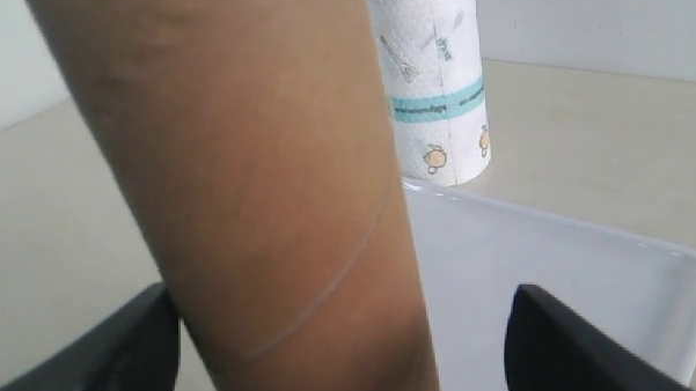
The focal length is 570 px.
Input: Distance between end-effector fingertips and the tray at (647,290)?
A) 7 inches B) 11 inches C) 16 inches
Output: B)
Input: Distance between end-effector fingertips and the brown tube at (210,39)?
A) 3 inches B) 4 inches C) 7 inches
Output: A)
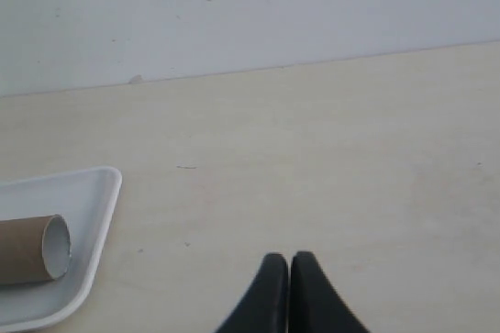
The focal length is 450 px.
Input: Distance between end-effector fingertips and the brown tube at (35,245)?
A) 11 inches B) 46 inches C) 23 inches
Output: A)
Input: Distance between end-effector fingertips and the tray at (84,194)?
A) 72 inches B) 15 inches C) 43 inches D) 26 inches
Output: B)
